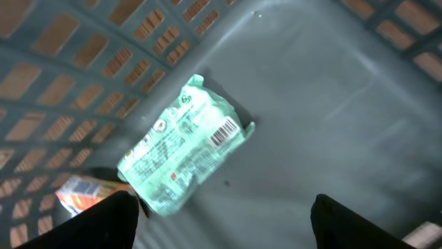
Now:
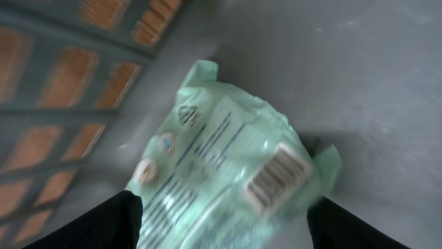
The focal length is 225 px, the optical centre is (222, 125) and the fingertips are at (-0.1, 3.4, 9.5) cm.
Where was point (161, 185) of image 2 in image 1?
[167, 133]
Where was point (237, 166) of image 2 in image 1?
[206, 126]
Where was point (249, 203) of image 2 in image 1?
[210, 144]
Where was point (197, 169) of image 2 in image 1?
[186, 126]
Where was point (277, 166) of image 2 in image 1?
[225, 127]
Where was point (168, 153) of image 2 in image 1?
[173, 116]
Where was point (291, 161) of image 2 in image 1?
[231, 125]
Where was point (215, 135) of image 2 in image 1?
[197, 111]
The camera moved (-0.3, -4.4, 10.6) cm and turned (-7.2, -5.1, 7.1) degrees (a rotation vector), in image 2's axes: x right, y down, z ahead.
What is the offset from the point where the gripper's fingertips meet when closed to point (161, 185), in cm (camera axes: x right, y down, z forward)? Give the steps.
In image 1: (167, 133)
Lens distortion: small
Without the rotation = (167, 133) rotated by (7.2, 5.1, -7.1) degrees = (187, 110)
Shift in y = 110 - 185 = -75 px
Pixels from centre = 110 - 125 = -15 px
Depth = (focal length * move down - pixels from centre * move ahead) / shift = (225 * (-4.4) - (-15) * 10.6) / (-75) = (-990 - (-159)) / (-75) = -831 / (-75) = 11.1 cm
Right of the camera = (x - centre x) * depth / focal length = (161 - 222) * 11.1 / 225 = -3.0 cm
Down from the camera = (y - centre y) * depth / focal length = (185 - 125) * 11.1 / 225 = 3.0 cm
Offset = (right, down, depth) - fingertips = (-3.0, 3.0, 11.1) - (-0.1, 3.4, 9.5) = (-2.9, -0.4, 1.6) cm
Between the fingers? no
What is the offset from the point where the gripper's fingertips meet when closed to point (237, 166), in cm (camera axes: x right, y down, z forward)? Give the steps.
In image 1: (206, 126)
Lens distortion: small
Without the rotation = (206, 126) rotated by (7.2, 5.1, -7.1) degrees = (224, 98)
Shift in y = 98 - 166 = -68 px
Pixels from centre = 98 - 125 = -27 px
Depth = (focal length * move down - pixels from centre * move ahead) / shift = (225 * (-4.4) - (-27) * 10.6) / (-68) = (-990 - (-286.2)) / (-68) = -703.8 / (-68) = 10.3 cm
Right of the camera = (x - centre x) * depth / focal length = (237 - 222) * 10.3 / 225 = 0.7 cm
Down from the camera = (y - centre y) * depth / focal length = (166 - 125) * 10.3 / 225 = 1.9 cm
Offset = (right, down, depth) - fingertips = (0.7, 1.9, 10.3) - (-0.1, 3.4, 9.5) = (0.8, -1.5, 0.8) cm
Between the fingers? maybe
